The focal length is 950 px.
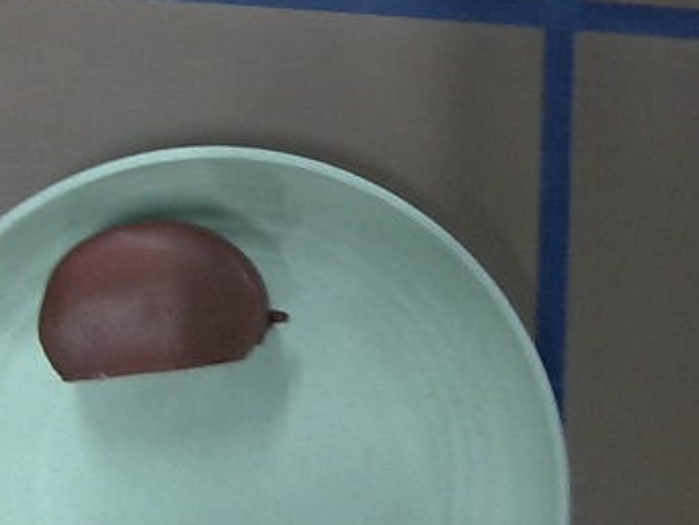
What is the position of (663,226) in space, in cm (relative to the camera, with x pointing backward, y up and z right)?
(-31.0, 1.2, 10.1)

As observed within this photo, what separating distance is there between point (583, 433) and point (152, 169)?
159 mm

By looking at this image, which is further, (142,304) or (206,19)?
(206,19)

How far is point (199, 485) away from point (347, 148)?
11.3 centimetres

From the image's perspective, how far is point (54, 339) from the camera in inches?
9.87

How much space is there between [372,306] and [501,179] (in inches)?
2.31

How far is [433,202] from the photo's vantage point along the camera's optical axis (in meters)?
0.30

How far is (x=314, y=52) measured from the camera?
29.6 cm

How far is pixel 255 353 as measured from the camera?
0.29 metres

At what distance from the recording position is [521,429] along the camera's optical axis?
0.29m

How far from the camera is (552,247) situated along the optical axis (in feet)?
1.00

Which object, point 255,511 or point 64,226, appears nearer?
point 64,226

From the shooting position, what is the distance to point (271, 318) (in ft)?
0.90

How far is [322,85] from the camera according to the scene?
0.30 meters

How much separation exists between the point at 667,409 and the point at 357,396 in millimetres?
101

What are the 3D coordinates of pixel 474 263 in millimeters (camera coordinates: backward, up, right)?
(-276, 0, 36)

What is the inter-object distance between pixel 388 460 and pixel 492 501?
0.111 ft

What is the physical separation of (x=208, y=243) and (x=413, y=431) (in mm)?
90

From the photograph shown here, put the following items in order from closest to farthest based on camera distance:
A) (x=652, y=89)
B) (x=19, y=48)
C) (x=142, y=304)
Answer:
(x=142, y=304) < (x=19, y=48) < (x=652, y=89)

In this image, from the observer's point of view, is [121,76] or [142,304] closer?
[142,304]

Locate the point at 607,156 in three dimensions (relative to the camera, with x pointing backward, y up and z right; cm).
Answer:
(-30.8, 3.4, 8.3)

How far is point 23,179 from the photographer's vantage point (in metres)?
0.29

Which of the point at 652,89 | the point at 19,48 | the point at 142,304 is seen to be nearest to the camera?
the point at 142,304
